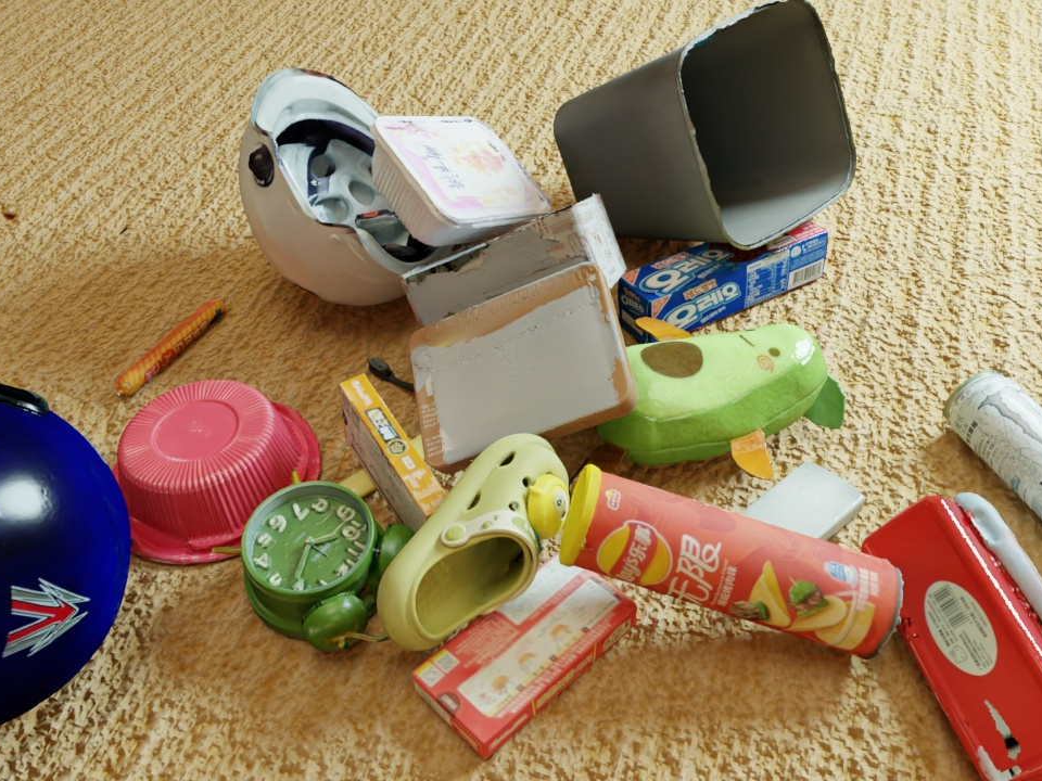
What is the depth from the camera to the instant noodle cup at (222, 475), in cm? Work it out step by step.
Opposite edges: (114, 471), (321, 471)
Actual size across the view ≈ 17.8 cm
Apparent size = 321 − 114 = 207 px
Focal length ≈ 1000 px
Depth = focal length × actual size / apparent size = 1000 × 17.8 / 207 = 86.0 cm
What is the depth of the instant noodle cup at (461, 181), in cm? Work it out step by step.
Opposite edges: (375, 188), (540, 189)
Actual size across the view ≈ 15.9 cm
Apparent size = √((540 − 375)² + (189 − 188)²) = 165 px
Depth = focal length × actual size / apparent size = 1000 × 15.9 / 165 = 96.4 cm
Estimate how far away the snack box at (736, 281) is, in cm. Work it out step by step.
Opposite edges: (620, 316), (827, 237)
Actual size across the view ≈ 21.4 cm
Apparent size = √((827 − 620)² + (316 − 237)²) = 222 px
Depth = focal length × actual size / apparent size = 1000 × 21.4 / 222 = 96.4 cm
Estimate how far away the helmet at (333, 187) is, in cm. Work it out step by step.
Opposite edges: (266, 78), (391, 301)
Actual size across the view ≈ 26.2 cm
Apparent size = √((391 − 266)² + (301 − 78)²) = 256 px
Depth = focal length × actual size / apparent size = 1000 × 26.2 / 256 = 102.3 cm
